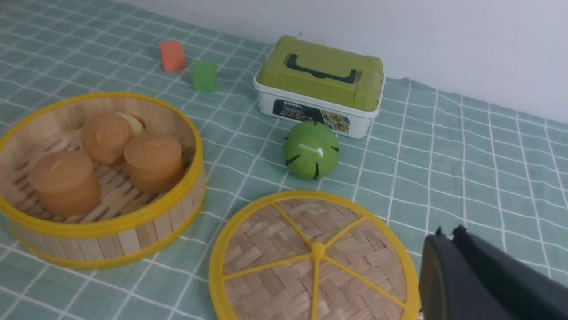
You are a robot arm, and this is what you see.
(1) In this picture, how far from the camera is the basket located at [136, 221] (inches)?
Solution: 16.2 inches
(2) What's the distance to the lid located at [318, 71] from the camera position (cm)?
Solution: 60.8 centimetres
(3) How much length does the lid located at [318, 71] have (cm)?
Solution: 18.0 centimetres
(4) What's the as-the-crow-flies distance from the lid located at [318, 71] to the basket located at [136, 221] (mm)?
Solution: 343 millimetres
